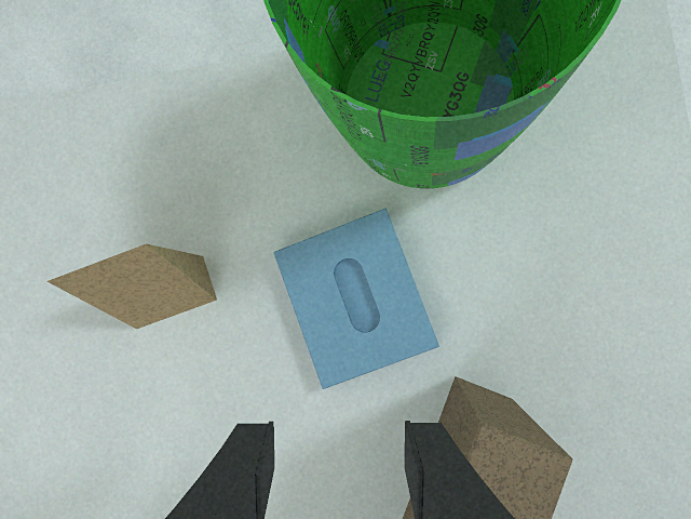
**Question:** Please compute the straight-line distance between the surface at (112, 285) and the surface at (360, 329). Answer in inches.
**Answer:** 4.1

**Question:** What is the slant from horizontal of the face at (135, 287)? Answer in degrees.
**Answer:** 69

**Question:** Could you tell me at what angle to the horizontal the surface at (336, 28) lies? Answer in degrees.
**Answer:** 85

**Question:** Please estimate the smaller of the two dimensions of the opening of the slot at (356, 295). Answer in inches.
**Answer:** 0.5

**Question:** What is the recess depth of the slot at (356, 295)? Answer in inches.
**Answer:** 0.2

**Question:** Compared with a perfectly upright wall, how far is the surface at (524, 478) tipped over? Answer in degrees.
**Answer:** 90

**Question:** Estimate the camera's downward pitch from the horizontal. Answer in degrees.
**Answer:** 82

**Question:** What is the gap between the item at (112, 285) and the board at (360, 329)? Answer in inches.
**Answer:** 1.4

